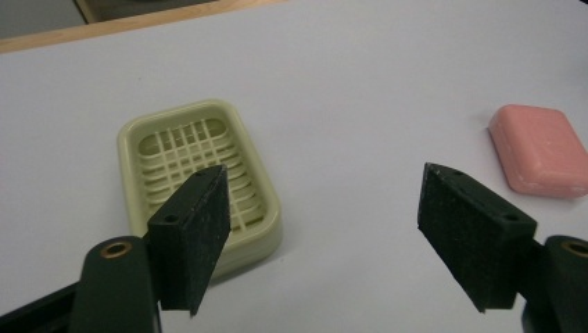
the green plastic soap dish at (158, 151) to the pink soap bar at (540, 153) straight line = 28.5 centimetres
